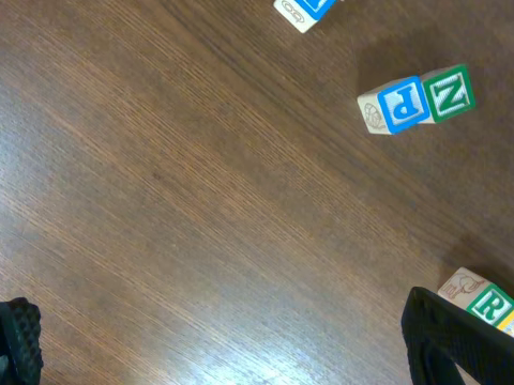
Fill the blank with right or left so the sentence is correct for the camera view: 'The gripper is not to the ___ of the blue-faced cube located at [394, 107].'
right
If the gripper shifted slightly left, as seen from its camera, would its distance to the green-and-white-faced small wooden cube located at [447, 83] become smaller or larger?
larger
